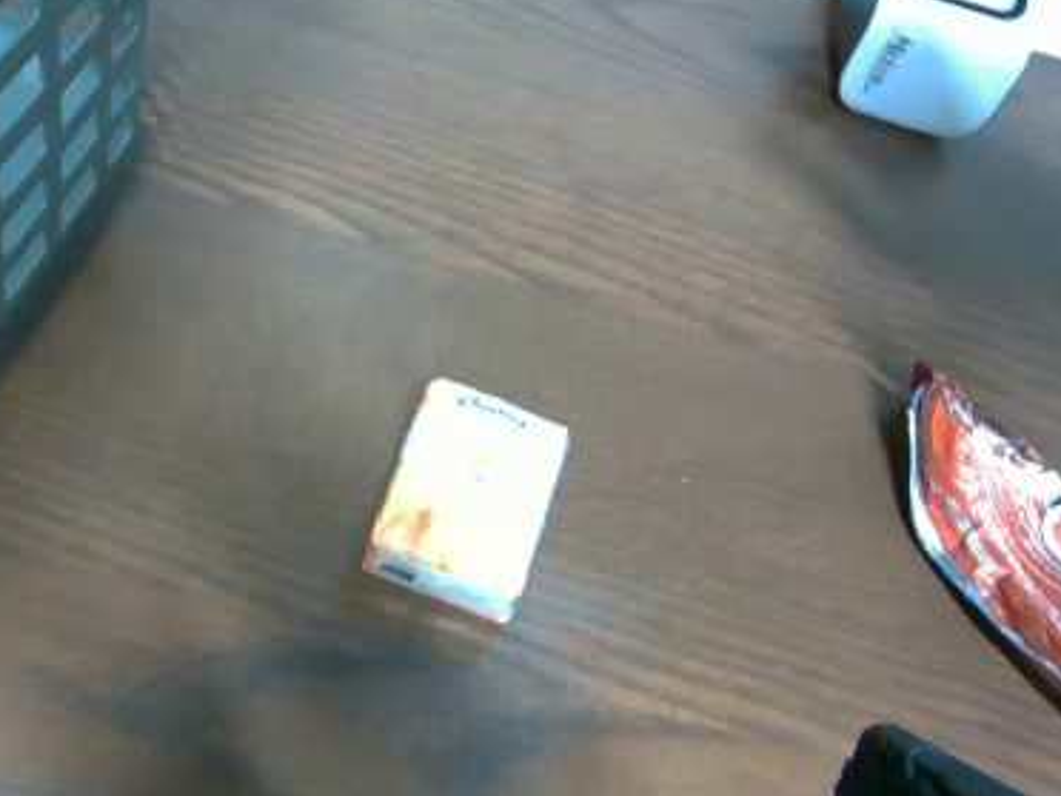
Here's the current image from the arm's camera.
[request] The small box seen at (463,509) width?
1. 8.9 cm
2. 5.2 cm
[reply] 2
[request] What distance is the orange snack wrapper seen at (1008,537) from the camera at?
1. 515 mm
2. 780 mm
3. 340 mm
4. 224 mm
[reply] 3
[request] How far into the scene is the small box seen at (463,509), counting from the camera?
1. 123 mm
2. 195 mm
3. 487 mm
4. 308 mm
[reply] 4
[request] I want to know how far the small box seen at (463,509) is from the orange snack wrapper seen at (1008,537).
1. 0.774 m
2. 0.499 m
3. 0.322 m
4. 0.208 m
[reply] 4
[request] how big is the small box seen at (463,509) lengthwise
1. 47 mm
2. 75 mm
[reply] 2
